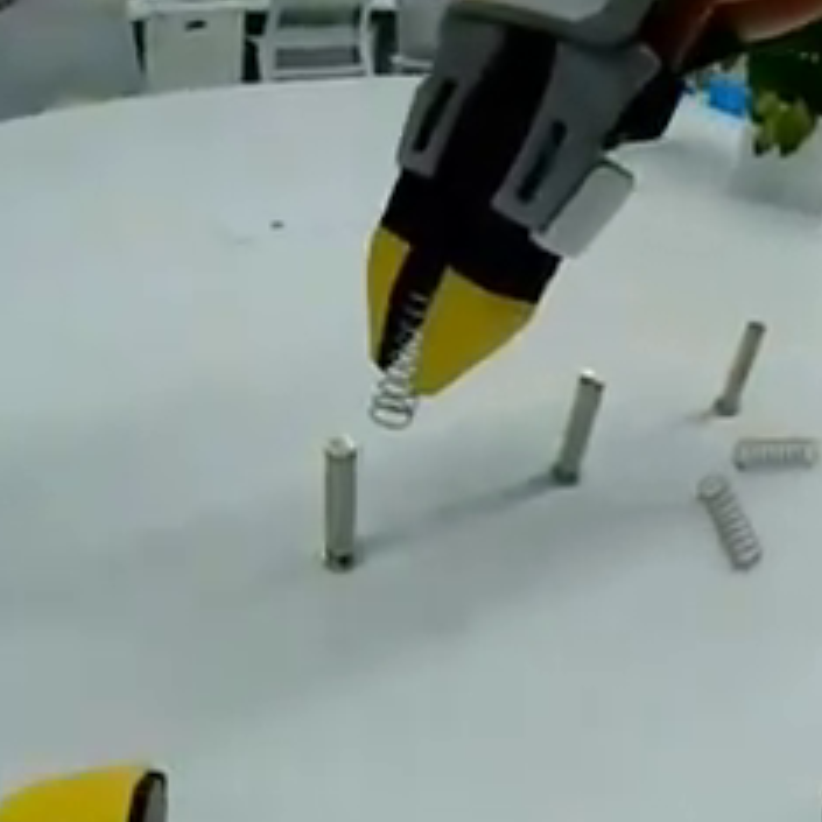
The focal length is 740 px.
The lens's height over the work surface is 22.3 centimeters.
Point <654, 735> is 0.0 centimeters above the work surface.
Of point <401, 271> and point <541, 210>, point <541, 210> is higher.
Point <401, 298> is 11.1 centimeters above the work surface.
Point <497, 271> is 13.3 centimeters above the work surface.
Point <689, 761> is 0.0 centimeters above the work surface.
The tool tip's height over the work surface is 10.8 centimeters.
